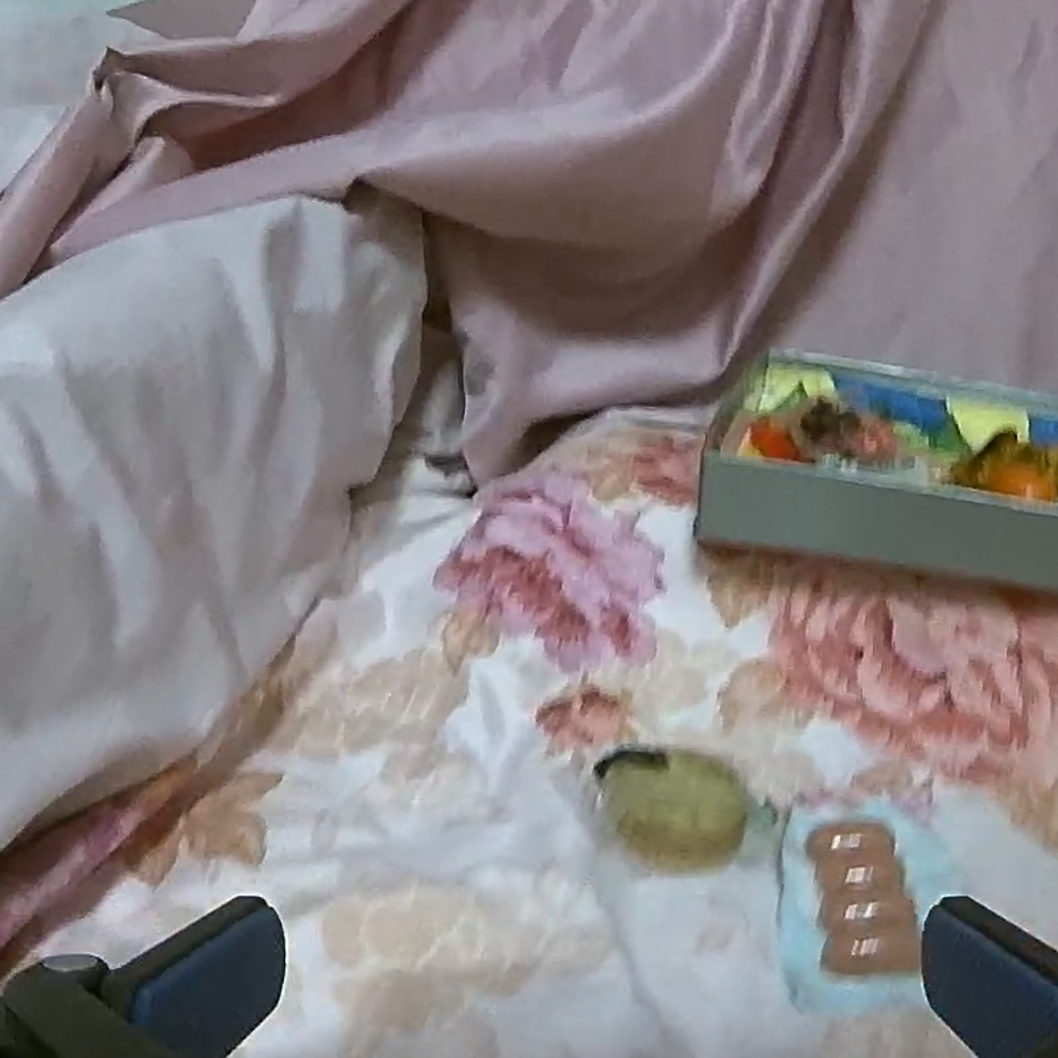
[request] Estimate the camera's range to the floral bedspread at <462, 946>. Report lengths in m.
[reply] Estimated at 0.276 m.
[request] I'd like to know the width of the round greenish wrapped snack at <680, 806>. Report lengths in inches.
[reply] Somewhere near 2.0 in.
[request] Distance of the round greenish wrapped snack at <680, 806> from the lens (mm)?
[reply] Its depth is about 330 mm.
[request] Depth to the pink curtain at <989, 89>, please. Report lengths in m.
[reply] The pink curtain at <989, 89> sits about 0.570 m away.
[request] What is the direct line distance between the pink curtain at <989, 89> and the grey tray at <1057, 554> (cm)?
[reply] Around 43.6 cm, point to point.
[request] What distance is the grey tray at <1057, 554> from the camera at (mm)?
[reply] The grey tray at <1057, 554> sits about 351 mm away.
